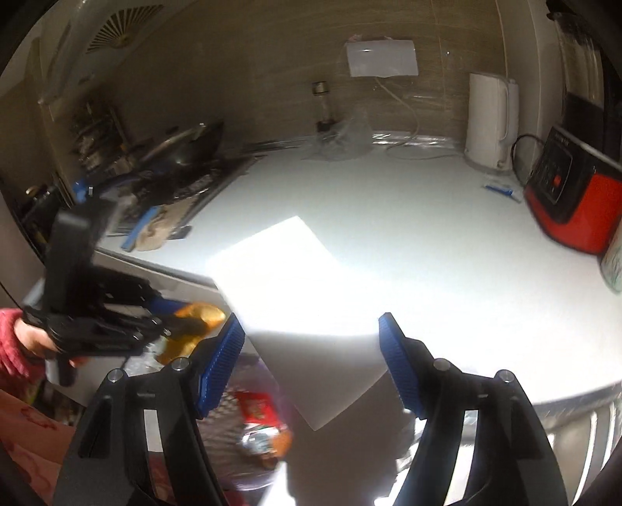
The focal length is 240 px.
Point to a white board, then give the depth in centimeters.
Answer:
(295,280), 12.4 centimeters

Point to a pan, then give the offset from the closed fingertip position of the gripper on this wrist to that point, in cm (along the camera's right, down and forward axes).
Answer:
[182,143], offset (-33.4, -32.9, 38.3)

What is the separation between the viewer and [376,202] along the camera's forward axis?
429mm

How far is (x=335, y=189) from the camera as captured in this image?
1.623 ft

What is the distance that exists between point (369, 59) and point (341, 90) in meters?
0.142

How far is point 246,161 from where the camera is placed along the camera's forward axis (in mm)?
754

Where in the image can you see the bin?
(248, 459)

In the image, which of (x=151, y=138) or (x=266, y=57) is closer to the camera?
(x=266, y=57)

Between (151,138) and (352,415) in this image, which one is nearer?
(352,415)

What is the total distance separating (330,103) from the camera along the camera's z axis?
0.610 m

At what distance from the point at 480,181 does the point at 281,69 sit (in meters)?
0.650

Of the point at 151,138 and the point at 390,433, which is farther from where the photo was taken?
the point at 151,138

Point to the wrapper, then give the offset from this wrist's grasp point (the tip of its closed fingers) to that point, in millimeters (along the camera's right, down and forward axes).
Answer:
(200, 315), offset (-107, 21, 80)

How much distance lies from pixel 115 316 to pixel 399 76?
0.764 meters

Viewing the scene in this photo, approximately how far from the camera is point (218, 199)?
23.33 inches

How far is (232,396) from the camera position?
491 mm

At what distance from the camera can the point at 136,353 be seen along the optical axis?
0.135 m

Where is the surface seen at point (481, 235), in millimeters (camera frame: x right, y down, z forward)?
(277, -34, 315)

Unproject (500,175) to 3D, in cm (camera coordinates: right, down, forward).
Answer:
(47.1, -19.9, 43.1)

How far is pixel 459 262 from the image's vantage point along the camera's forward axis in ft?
0.948

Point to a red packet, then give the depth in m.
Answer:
(256, 408), 0.481 m

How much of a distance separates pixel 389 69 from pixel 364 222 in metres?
0.451
